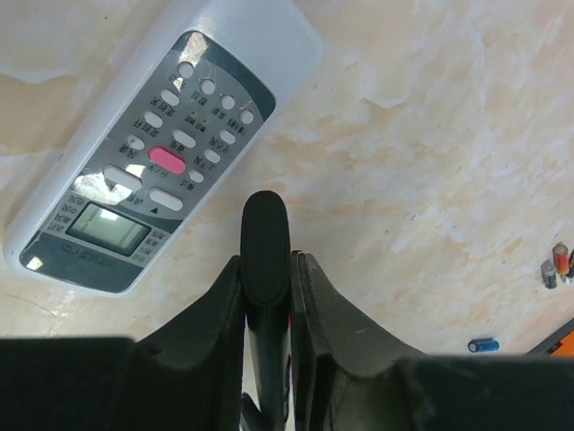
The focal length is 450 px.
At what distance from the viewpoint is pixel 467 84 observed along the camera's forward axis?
23.1 cm

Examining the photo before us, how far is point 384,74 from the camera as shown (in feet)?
0.662

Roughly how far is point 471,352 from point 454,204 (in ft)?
0.771

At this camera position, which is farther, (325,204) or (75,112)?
(325,204)

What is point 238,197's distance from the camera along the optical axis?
205 millimetres

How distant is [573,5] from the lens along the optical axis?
0.233 metres

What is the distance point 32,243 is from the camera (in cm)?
15.1

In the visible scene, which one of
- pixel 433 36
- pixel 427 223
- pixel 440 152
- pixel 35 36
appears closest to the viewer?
pixel 35 36

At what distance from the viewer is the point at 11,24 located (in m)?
0.127

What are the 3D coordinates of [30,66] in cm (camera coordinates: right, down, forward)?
(-8.0, -4.6, 13.5)

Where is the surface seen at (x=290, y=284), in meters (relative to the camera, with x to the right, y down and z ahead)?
(0.001, 0.018, 0.118)

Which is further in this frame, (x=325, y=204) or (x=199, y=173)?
(x=325, y=204)

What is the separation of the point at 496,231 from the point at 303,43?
0.244 metres

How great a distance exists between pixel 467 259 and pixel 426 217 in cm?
8.2

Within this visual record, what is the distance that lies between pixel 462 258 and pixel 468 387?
320 mm

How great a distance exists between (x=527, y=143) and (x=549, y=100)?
0.029m

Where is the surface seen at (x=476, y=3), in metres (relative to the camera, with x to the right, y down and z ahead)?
(0.086, -0.096, 0.202)

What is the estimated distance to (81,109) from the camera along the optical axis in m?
0.150

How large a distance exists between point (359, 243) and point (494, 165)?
0.336 ft

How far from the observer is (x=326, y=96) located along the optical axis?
19.4 cm

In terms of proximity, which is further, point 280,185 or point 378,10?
point 280,185

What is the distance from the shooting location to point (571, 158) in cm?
32.6

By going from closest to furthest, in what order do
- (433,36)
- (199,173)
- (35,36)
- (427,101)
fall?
(35,36) → (199,173) → (433,36) → (427,101)
